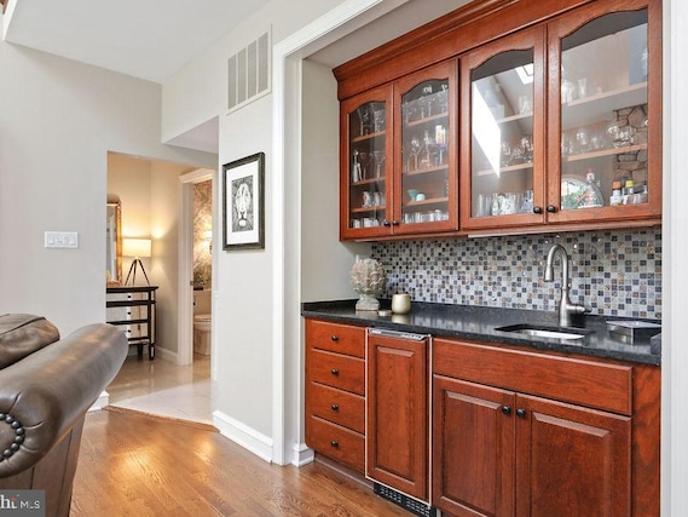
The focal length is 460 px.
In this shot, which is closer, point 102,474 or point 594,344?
point 594,344

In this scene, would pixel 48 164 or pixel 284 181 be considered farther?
pixel 48 164

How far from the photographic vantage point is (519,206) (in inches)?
79.8

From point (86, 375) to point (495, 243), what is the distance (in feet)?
6.65

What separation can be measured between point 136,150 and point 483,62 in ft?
9.83

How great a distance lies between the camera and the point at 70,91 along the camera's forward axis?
3.58 m

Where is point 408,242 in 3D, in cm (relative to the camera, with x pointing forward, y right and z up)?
(288, 40, 10)

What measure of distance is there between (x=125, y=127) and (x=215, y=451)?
2.69 meters

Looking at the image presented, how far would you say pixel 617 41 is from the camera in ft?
5.70

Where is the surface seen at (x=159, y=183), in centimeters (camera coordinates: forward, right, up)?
(560, -224, 91)

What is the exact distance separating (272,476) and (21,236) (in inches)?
98.4

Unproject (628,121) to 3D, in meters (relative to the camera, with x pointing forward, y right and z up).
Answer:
(1.71, 1.07, 0.51)

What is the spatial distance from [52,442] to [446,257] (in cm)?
220

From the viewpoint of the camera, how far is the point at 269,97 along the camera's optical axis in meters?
2.76

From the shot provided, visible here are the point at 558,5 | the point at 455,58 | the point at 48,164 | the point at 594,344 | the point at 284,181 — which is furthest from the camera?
the point at 48,164

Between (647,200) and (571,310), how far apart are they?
1.90ft

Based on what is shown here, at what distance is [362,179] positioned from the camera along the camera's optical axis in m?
2.77

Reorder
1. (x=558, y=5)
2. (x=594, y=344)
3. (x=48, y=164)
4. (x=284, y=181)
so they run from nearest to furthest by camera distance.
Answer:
(x=594, y=344) < (x=558, y=5) < (x=284, y=181) < (x=48, y=164)

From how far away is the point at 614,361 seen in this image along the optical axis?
1451mm

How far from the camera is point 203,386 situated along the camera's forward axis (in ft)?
13.9

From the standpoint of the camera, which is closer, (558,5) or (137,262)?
(558,5)

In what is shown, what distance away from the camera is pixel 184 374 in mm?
4719

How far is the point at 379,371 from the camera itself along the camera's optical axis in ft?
7.22
